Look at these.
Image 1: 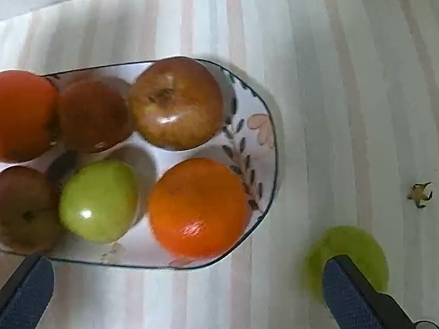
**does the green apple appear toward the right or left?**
Left

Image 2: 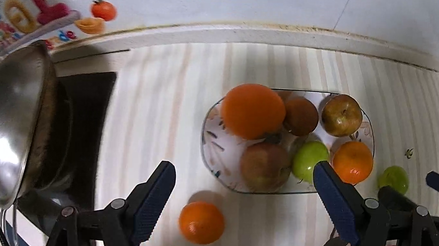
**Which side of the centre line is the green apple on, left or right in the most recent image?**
Right

